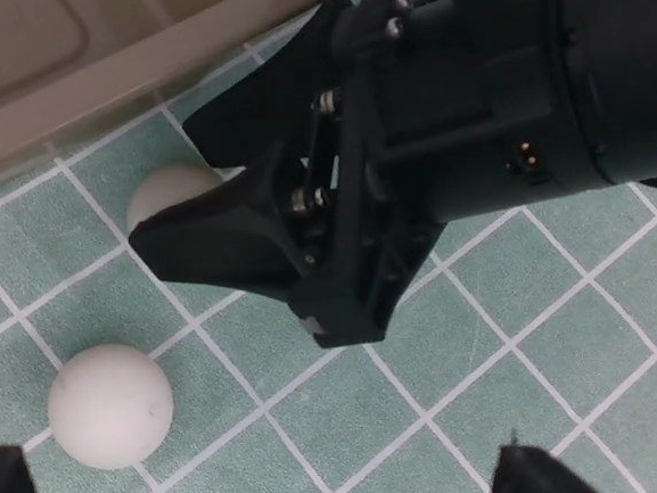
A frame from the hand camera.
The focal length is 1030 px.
The surface at 503,355 appears at a camera distance of 15.6 inches.
The distance from the camera to the surface at 190,369 is 14.0 inches.
Judging by eye, the surface at 204,479 is 13.4 inches from the camera.
